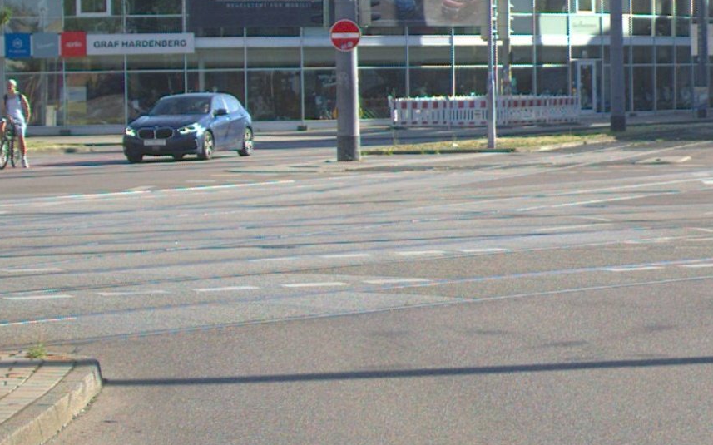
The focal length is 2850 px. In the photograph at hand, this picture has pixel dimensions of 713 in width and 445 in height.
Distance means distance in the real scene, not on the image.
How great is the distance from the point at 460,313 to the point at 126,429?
6334 mm

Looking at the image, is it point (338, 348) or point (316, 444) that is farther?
point (338, 348)

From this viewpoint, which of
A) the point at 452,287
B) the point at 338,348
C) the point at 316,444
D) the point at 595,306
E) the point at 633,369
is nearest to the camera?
the point at 316,444

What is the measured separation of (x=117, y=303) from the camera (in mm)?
20229

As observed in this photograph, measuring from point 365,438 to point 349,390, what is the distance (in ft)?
6.67

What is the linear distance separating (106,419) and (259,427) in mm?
717

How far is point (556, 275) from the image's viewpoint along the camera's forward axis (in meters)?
22.5

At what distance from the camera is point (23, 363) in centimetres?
1461

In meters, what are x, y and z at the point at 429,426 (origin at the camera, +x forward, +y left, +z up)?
(13.28, -0.34, -0.94)

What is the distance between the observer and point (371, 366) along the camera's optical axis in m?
15.9

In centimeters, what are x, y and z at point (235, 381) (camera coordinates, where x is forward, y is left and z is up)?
(1504, 63, -83)

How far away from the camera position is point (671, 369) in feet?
51.9

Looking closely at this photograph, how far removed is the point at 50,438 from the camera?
12038 mm

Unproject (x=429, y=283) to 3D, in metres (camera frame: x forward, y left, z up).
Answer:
(21.85, -0.56, -0.46)

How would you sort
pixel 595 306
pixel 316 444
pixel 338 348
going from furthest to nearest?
pixel 595 306
pixel 338 348
pixel 316 444

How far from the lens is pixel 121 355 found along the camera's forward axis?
53.4 ft

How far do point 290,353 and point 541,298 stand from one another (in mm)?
3919

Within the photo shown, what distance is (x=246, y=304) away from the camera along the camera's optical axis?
20.2 metres

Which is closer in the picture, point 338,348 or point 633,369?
point 633,369

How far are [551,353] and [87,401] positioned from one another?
4209 millimetres

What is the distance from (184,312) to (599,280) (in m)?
3.87

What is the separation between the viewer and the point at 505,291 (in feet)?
68.0
